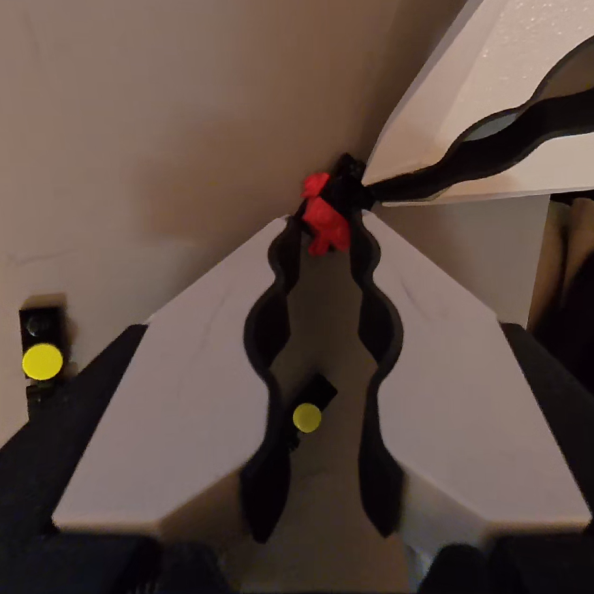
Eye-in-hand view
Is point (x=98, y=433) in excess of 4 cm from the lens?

Yes

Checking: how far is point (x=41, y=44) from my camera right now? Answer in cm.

Point (x=41, y=44) sits about 12.4 cm away.

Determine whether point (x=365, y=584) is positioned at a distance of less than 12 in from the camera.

Yes

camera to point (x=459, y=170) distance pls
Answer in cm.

Looks like 13.0 cm.

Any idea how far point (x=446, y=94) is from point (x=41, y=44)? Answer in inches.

3.7 in

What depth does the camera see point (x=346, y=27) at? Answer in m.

It's about 0.156 m away.

